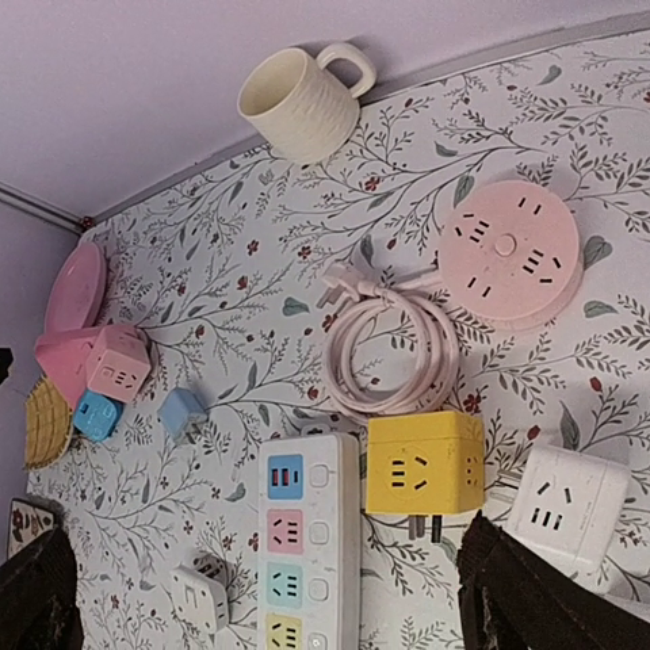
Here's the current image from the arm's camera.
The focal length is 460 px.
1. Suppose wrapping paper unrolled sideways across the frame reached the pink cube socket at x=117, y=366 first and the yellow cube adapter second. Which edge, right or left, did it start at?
Left.
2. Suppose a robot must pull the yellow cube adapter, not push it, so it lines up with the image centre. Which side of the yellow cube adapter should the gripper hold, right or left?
Left.
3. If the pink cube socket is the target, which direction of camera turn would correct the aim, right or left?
Left.
